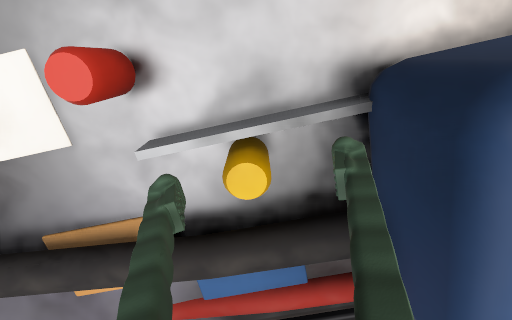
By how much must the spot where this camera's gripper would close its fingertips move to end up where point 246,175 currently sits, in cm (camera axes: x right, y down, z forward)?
(-0.8, 0.4, 3.4)

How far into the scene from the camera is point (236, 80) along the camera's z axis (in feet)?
0.787

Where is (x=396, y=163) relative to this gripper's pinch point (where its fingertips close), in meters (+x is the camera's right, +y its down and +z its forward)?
(0.100, -0.006, 0.017)

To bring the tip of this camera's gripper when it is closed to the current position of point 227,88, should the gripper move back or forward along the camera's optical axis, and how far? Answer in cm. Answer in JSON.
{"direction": "forward", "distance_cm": 6.9}

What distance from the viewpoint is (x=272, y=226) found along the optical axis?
261 millimetres

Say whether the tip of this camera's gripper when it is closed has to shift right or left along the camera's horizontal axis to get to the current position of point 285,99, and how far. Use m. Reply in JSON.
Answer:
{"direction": "right", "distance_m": 0.027}

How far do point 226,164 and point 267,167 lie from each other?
1.29 inches

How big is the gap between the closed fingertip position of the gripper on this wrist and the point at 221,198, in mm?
120

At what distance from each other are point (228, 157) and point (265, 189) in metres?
0.042

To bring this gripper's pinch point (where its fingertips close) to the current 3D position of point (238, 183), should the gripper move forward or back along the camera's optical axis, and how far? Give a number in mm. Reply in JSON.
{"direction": "forward", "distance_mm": 37}

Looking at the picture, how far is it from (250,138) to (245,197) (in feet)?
0.206

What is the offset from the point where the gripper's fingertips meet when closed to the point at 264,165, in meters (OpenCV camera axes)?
(0.007, -0.004, 0.036)

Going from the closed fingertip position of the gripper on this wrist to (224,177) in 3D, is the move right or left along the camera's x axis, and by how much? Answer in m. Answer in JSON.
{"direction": "left", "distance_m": 0.025}

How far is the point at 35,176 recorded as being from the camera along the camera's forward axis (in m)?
0.274

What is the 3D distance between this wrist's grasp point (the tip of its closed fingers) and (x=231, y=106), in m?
0.097

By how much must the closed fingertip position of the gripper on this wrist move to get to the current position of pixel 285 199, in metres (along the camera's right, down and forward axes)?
(0.031, 0.034, 0.110)

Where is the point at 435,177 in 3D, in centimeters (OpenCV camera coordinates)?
(9.8, 1.0, 14.6)

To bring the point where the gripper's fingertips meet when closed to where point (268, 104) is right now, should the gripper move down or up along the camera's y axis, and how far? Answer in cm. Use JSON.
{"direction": "up", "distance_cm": 6.0}

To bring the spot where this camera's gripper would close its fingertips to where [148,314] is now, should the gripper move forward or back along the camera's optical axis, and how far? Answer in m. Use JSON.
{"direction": "back", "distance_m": 0.098}

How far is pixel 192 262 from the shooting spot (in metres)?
0.252
